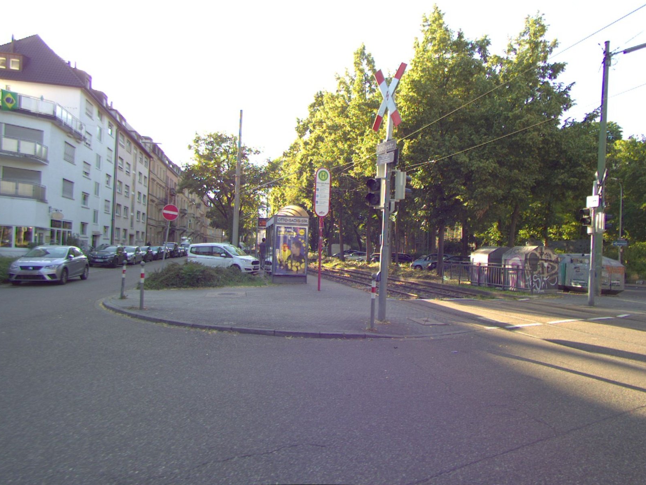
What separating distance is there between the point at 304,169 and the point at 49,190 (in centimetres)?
2240

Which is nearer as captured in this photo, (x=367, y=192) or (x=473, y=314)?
(x=367, y=192)

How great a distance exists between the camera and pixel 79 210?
120 ft

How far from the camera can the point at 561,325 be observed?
861 cm

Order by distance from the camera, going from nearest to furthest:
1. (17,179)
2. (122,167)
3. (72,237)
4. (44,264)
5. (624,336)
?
(624,336), (44,264), (17,179), (72,237), (122,167)

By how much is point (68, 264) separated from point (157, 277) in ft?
15.2

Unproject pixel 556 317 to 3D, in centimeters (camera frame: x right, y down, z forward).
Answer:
(546, 167, 946)

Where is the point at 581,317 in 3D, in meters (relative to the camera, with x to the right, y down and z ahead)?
(6.17, 1.72, 9.70)

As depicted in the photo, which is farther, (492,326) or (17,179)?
(17,179)

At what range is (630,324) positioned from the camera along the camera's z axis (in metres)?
9.11

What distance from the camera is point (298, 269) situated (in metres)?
15.5

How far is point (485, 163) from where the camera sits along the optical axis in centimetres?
1924

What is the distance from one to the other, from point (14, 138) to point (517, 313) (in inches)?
1284

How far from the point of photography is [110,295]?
33.3 ft

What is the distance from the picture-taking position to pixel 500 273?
16454 mm

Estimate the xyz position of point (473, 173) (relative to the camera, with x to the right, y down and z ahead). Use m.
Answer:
(7.34, -3.21, 19.67)

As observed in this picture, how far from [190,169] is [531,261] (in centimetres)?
2877

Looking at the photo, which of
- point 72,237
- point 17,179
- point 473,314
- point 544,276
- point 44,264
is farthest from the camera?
point 72,237

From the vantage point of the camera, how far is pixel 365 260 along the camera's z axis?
3541cm

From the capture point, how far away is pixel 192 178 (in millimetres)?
35238

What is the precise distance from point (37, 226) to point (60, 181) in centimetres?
515

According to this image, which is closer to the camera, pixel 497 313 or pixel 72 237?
pixel 497 313

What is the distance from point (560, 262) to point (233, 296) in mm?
15121
